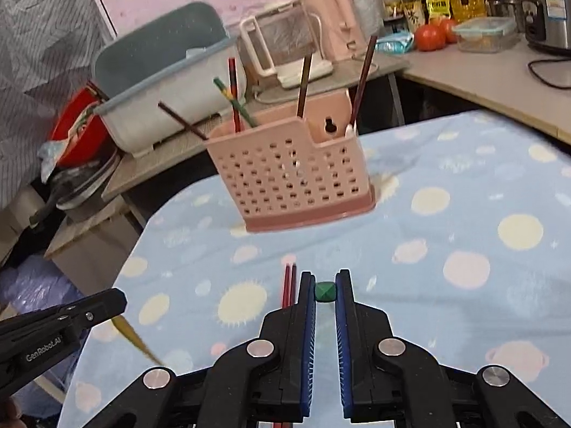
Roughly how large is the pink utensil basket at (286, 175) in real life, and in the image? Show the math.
True size ~ 15.8 cm
Edge pixels: (274, 107), (304, 225)
Apparent size = sqrt((304 - 274)**2 + (225 - 107)**2) = 122 px
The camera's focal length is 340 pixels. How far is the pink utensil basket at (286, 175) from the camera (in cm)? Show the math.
Depth = focal length * true size / apparent size = 340 * 15.8 / 122 = 44.0 cm
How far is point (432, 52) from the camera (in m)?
0.833
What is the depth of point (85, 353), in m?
0.324
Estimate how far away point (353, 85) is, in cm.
72.4
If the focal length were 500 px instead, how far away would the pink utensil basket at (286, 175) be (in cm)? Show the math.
Depth = focal length * true size / apparent size = 500 * 15.8 / 122 = 64.8 cm
